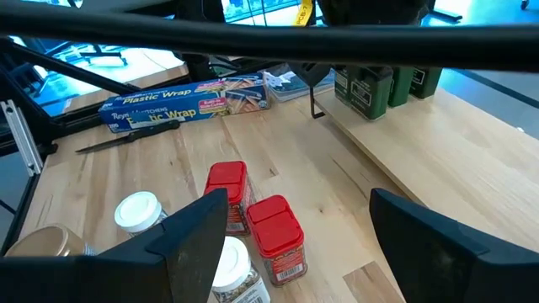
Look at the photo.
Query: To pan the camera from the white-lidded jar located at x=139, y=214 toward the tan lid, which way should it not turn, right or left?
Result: right
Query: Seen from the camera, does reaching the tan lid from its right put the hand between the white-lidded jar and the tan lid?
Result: yes
